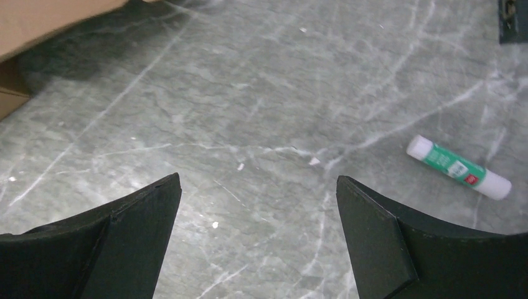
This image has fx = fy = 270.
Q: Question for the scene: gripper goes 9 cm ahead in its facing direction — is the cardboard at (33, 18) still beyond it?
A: Yes.
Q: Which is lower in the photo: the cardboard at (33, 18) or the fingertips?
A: The fingertips.
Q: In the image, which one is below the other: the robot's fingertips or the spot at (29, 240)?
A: The spot at (29, 240).
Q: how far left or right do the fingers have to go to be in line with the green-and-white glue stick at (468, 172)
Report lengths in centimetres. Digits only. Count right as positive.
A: 17.3
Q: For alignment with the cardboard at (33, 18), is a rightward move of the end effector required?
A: No.
